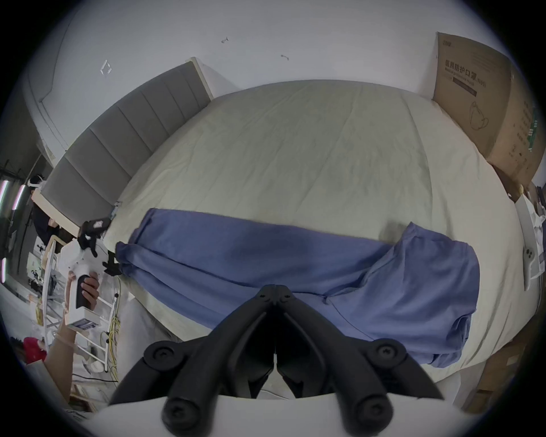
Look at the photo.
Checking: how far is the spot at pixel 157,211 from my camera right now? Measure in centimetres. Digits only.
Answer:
34
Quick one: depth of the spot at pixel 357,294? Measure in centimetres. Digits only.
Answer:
15
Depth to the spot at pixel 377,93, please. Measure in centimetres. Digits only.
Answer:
48
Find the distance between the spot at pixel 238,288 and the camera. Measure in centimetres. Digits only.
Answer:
20
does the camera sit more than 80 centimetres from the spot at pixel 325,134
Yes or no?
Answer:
no
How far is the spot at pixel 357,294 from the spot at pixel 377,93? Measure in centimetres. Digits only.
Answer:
81
